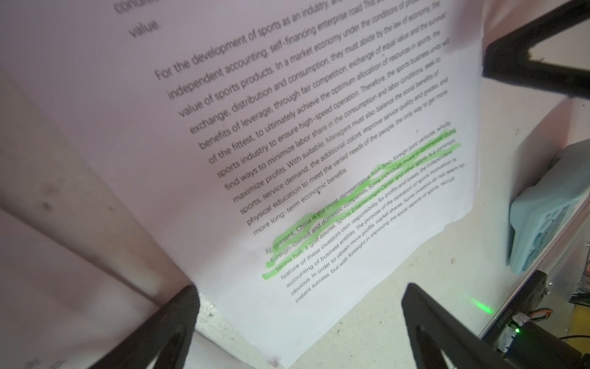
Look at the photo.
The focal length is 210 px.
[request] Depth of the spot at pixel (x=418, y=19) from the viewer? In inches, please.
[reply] 4.3 inches
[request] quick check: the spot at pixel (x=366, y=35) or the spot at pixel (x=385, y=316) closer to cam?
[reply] the spot at pixel (x=366, y=35)
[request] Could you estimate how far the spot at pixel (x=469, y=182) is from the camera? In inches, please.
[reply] 6.7 inches
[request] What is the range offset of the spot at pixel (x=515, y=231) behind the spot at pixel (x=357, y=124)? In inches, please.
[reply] 5.1 inches
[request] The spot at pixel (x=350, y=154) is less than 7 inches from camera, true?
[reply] yes
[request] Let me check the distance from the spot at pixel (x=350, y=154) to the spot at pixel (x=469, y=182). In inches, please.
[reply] 5.0 inches
